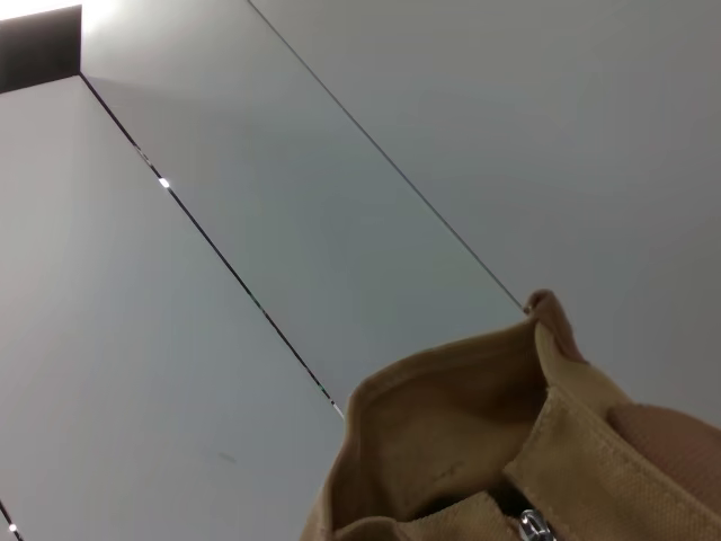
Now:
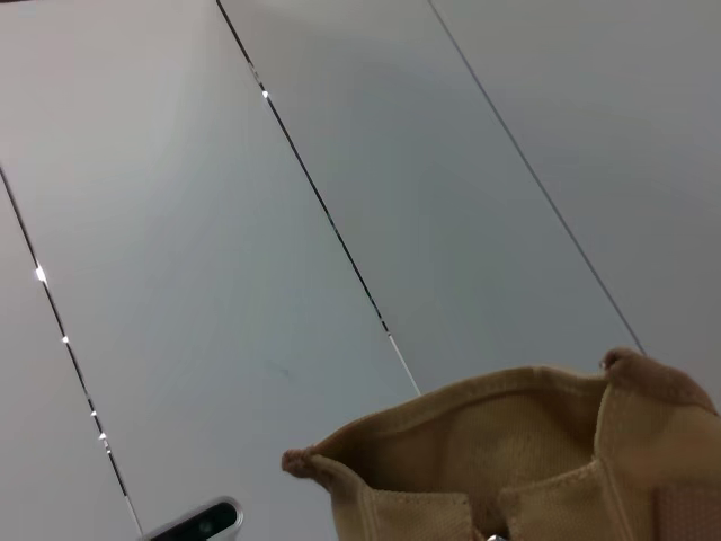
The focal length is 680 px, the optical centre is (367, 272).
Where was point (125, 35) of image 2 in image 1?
[0, 139]
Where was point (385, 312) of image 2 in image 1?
[317, 371]
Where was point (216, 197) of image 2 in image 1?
[121, 287]
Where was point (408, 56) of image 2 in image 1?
[290, 115]
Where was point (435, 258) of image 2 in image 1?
[355, 308]
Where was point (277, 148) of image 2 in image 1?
[178, 226]
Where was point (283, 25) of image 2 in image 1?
[163, 104]
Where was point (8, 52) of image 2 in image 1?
out of view
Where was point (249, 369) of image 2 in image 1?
[182, 459]
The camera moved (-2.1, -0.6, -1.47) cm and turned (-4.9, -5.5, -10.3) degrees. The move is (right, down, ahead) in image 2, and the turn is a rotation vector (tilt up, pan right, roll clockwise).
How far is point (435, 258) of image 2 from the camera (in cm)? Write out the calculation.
Match in image 1: (355, 308)
Lens distortion: small
With the camera's turn undone = (355, 308) rotated by (4.9, 5.5, 10.3) degrees = (419, 253)
Shift in x = 419 − 435 = -16 px
Pixels from centre = 419 − 367 = 52 px
Depth = (focal length × move right − pixels from centre × move ahead) / shift = (680 × (-2.1) − 52 × (-1.47)) / (-16) = (-1428 − (-76.44)) / (-16) = -1351.56 / (-16) = 84.5 cm
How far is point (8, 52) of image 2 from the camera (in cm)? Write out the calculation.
Match in image 1: out of view, so can't triangulate
Estimated depth ≈ 94.7 cm
